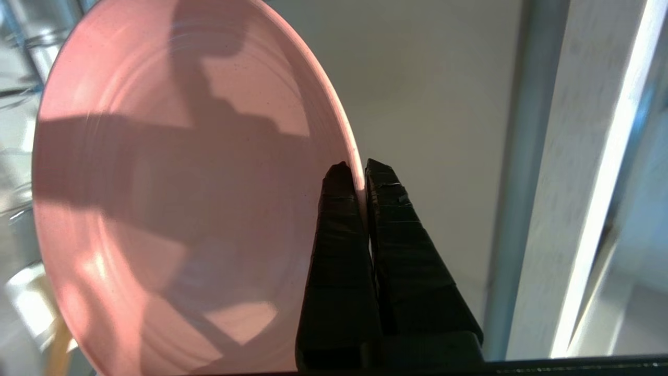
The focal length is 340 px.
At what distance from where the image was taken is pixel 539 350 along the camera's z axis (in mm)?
314

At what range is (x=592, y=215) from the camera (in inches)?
9.34

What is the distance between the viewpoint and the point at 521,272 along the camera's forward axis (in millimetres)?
323

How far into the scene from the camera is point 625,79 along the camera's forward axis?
7.53 inches

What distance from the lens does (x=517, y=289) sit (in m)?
0.317

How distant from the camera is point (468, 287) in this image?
0.390m

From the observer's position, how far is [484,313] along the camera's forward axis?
39.0cm
